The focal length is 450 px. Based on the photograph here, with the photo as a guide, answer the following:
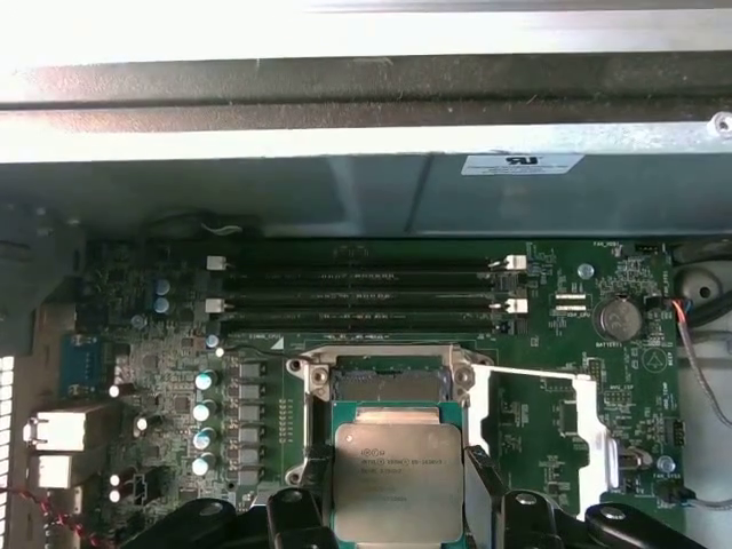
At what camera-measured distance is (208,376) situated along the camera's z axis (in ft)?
0.73

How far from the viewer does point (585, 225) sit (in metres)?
0.21

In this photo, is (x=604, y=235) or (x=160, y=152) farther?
(x=604, y=235)

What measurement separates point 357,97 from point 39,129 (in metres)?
0.06

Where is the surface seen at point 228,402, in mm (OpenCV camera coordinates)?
(-70, 61, 227)

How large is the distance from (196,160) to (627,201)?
15.1cm

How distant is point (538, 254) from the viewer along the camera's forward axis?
0.751 ft

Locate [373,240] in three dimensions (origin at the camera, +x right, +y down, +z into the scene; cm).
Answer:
(0.3, -2.0, 23.1)

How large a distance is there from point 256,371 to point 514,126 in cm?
17.7

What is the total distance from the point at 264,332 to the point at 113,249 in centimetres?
9.2

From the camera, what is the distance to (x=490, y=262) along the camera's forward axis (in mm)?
225

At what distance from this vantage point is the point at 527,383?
22.4 cm

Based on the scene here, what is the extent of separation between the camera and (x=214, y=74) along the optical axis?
0.274ft

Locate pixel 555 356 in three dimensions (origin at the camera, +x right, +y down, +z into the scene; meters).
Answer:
(0.094, 0.038, 0.225)

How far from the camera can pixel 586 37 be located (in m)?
0.08

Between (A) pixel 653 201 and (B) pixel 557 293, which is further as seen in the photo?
(B) pixel 557 293

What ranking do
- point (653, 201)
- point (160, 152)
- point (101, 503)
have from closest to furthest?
point (160, 152)
point (653, 201)
point (101, 503)

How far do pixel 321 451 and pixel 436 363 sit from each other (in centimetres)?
9.4

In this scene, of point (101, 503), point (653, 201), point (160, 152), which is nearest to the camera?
point (160, 152)

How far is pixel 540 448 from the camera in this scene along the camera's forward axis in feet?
0.73

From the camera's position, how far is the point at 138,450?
226 millimetres

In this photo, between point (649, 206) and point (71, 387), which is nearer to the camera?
point (649, 206)

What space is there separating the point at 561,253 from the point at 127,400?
23.3 centimetres
